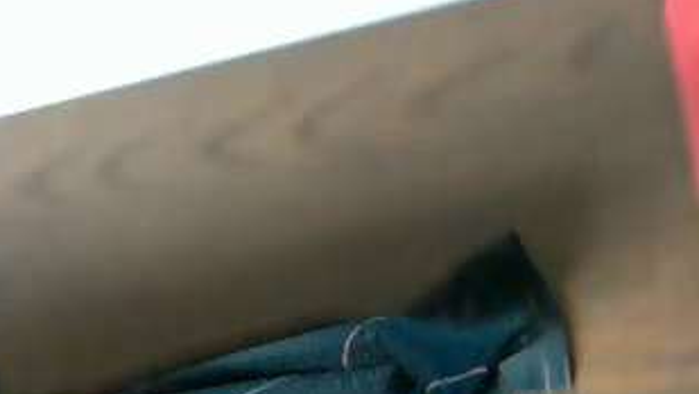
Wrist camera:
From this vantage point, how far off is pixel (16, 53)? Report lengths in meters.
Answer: 0.715 m
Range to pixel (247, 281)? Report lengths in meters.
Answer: 0.604 m
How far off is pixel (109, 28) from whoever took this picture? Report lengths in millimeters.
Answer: 671 mm
